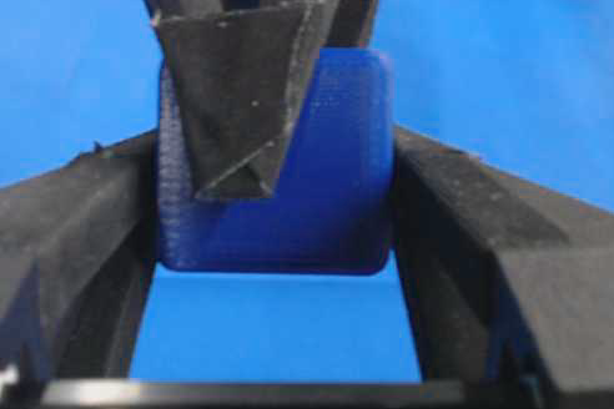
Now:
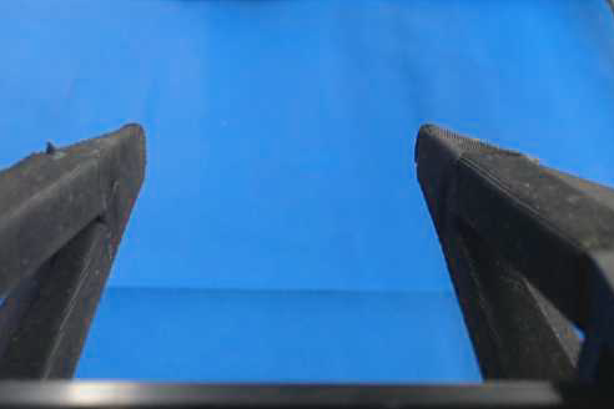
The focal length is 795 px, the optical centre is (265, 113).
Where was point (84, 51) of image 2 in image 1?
[85, 35]
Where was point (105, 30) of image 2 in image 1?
[106, 13]
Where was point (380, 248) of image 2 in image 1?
hidden
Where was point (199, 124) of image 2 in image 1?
hidden
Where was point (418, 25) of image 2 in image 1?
[425, 10]
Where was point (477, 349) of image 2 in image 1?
on the gripper
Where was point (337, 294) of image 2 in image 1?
[339, 286]
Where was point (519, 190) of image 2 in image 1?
on the gripper
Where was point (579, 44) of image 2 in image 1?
[589, 30]
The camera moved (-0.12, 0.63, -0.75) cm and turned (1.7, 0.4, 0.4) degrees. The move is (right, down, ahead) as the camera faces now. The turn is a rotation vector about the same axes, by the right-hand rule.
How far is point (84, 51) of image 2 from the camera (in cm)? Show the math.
In image 1: (85, 35)
Lens distortion: small
With the camera's turn undone = (85, 35) rotated by (-1.7, -0.4, -0.4) degrees = (79, 60)
Disparity in y = 60 − 51 = 9 px, too small to triangulate
Depth ≈ 55.4 cm
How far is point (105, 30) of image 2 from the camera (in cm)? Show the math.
In image 1: (106, 13)
Lens distortion: small
With the camera's turn undone = (106, 13) rotated by (-1.7, -0.4, -0.4) degrees = (100, 38)
Disparity in y = 38 − 30 = 8 px, too small to triangulate
Depth ≈ 57.1 cm
